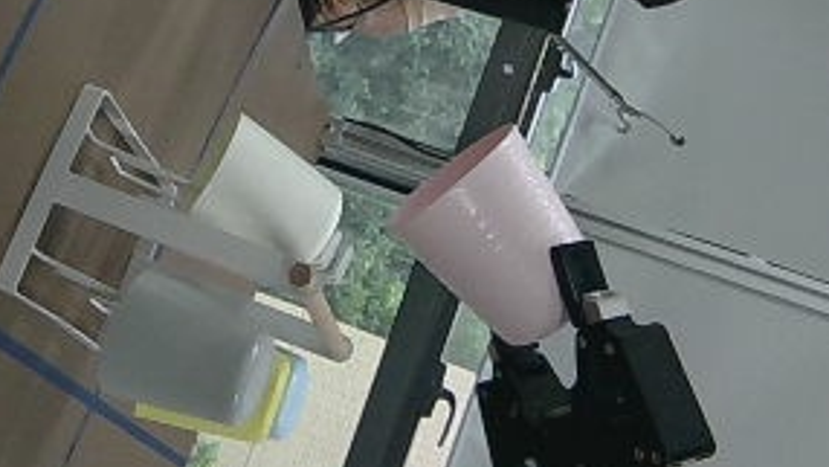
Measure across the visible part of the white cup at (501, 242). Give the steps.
Physical size: about 6.7 cm
Edge pixels: (453, 291), (552, 193)
Apparent size = sqrt((552 - 453)^2 + (291 - 193)^2) = 139 px
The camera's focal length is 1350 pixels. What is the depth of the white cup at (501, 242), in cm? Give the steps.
Depth = focal length * physical size / apparent size = 1350 * 6.7 / 139 = 65.1 cm
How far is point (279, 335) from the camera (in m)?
0.871
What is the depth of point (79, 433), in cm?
101.5
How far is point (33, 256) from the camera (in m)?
0.806
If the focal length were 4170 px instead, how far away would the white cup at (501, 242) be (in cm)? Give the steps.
Depth = focal length * physical size / apparent size = 4170 * 6.7 / 139 = 201.0 cm
